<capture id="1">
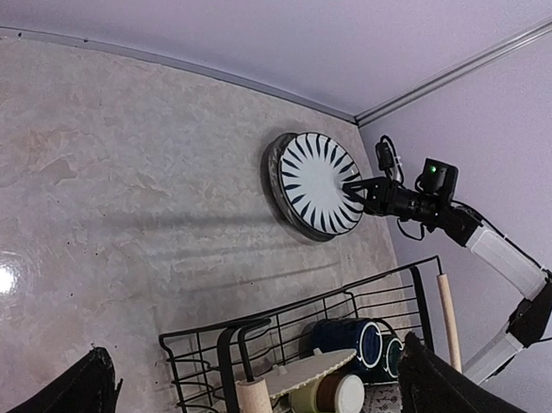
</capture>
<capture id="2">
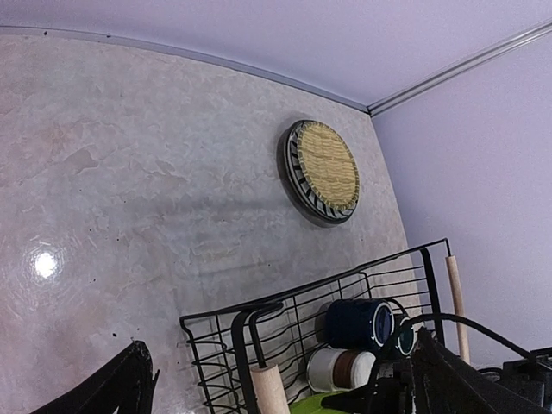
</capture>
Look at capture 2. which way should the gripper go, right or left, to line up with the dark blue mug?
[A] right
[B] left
[A] right
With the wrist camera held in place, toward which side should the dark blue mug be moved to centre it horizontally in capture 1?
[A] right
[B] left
[B] left
